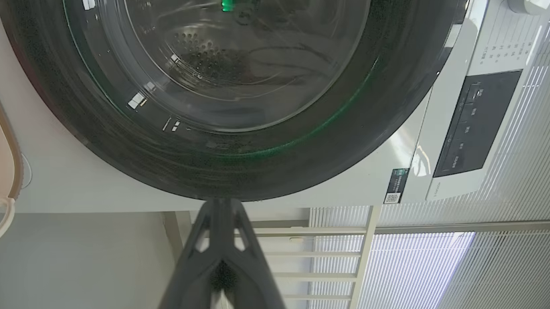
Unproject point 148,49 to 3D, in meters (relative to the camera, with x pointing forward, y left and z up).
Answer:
(0.441, 0.176, 0.148)

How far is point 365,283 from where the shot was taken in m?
1.964

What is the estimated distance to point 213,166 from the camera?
0.490 meters

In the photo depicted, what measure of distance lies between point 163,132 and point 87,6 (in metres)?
0.191

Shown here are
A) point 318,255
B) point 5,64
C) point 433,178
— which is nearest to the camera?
point 5,64

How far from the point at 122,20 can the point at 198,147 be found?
8.01 inches

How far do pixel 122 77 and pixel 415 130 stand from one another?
422 millimetres

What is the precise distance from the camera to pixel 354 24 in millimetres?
424

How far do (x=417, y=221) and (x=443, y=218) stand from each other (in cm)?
12.2

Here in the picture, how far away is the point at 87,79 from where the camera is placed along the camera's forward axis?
40.2 centimetres

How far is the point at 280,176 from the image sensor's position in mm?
488

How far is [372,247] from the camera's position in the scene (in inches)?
72.05

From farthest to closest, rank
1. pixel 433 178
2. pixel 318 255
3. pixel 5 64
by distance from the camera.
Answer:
pixel 318 255
pixel 433 178
pixel 5 64

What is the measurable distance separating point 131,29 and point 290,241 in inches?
61.74

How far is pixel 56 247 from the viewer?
2.397 ft

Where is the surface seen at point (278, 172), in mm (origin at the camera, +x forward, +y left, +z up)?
(490, -4, -27)

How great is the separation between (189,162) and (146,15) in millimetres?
212

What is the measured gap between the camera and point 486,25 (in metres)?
0.592

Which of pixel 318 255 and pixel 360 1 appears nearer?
pixel 360 1

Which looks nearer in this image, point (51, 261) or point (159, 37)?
point (159, 37)

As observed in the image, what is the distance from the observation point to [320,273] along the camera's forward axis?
191.2 cm

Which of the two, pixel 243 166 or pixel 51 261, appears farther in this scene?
pixel 51 261

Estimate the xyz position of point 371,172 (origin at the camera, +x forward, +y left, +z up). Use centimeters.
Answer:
(52.0, -14.4, -2.8)
